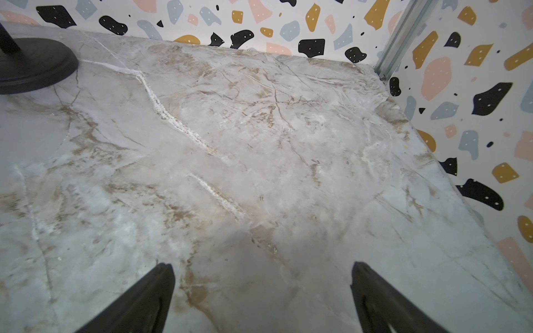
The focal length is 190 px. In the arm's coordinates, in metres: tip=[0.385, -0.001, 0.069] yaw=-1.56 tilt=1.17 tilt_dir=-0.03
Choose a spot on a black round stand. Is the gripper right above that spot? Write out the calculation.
Black round stand: pixel (48, 60)
Going straight down, the gripper lands at: (255, 291)
Gap right in the picture ≈ -0.283 m
Gap up in the picture ≈ 0.230 m
Picture right, in the arm's axes = (cos(yaw), sin(yaw)) = (cos(-1.56), sin(-1.56)) = (0.011, -1.000)
Picture up, in the arm's axes = (-sin(yaw), cos(yaw)) = (1.000, 0.011)
Move = gap right × picture right + gap up × picture up = -0.283 × (0.011, -1.000) + 0.230 × (1.000, 0.011) = (0.227, 0.286) m
New position = tip + move = (0.385, -0.001) + (0.227, 0.286) = (0.612, 0.285) m
Length of the move = √(0.227² + 0.286²) = 0.365 m
Lined up (within 0.02 m)? 0.365 ≥ 0.02, so no
